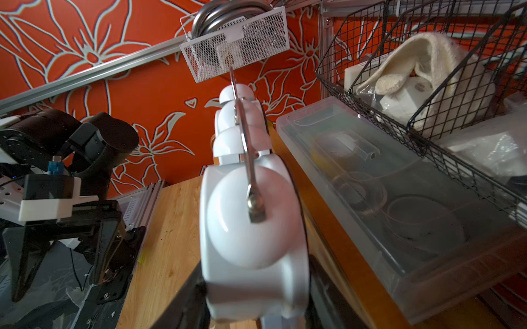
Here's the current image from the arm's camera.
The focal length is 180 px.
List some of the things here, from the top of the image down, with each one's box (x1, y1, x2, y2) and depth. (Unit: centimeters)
1. white mesh basket: [180, 7, 290, 83]; 43.6 cm
2. white cloth: [357, 32, 495, 138]; 17.9 cm
3. clear plastic bag: [357, 77, 433, 125]; 21.4 cm

